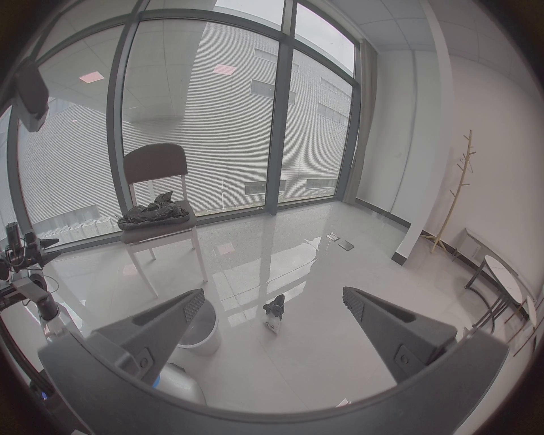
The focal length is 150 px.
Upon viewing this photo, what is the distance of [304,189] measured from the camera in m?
2.088

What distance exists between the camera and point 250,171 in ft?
5.109

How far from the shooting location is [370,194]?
2294mm

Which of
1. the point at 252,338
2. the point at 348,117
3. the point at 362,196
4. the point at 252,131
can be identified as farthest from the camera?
the point at 362,196

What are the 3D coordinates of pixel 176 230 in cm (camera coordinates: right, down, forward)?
(-44.0, 5.7, 60.1)

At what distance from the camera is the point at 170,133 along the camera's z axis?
3.212 ft

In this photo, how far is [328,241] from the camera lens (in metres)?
1.384

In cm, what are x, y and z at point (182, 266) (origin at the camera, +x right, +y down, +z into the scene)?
(-64.6, 34.8, 92.7)

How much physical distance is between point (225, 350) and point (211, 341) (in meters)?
0.187

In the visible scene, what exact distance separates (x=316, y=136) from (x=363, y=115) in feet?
3.194

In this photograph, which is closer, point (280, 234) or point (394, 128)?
point (280, 234)

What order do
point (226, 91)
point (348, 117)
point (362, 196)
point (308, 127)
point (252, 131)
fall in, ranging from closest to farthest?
point (226, 91) → point (252, 131) → point (308, 127) → point (348, 117) → point (362, 196)

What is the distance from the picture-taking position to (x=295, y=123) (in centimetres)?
153.6

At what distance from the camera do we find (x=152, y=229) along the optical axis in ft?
1.798

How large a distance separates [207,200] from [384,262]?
1.834 meters

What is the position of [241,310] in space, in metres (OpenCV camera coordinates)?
(-0.166, 0.512, 0.718)

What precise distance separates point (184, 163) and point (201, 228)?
0.741m

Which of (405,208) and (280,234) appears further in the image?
(405,208)

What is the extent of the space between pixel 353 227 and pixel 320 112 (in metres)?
1.563

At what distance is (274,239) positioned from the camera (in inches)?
52.97

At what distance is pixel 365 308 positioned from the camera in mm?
65

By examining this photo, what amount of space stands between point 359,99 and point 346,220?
78.07 inches

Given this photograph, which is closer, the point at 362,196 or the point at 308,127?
the point at 308,127
